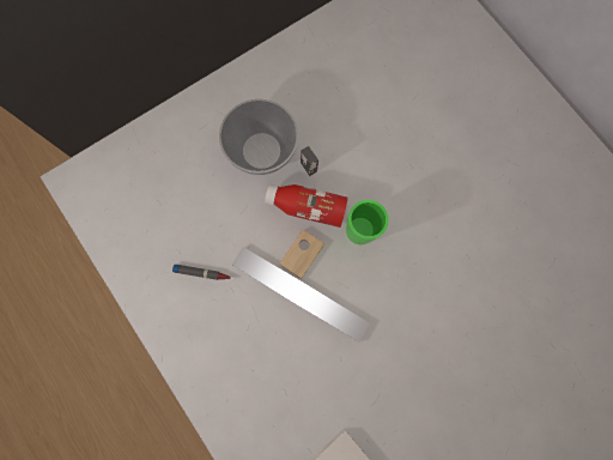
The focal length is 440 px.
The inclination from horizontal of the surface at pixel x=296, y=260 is 0 deg.
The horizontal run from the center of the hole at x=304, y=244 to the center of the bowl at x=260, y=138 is 163mm.
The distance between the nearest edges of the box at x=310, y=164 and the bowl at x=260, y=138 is 7mm.
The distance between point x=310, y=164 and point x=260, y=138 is 108mm.
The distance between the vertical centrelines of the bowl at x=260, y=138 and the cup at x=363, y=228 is 196mm.
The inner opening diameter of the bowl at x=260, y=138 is 107mm.
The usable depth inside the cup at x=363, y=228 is 69mm.
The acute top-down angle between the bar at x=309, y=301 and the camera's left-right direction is 31 deg.
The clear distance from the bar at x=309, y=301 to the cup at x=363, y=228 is 90mm.
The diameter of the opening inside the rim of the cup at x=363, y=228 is 47mm.
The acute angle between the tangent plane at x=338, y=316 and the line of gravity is 90 deg.
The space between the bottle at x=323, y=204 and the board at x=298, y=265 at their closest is 15mm.
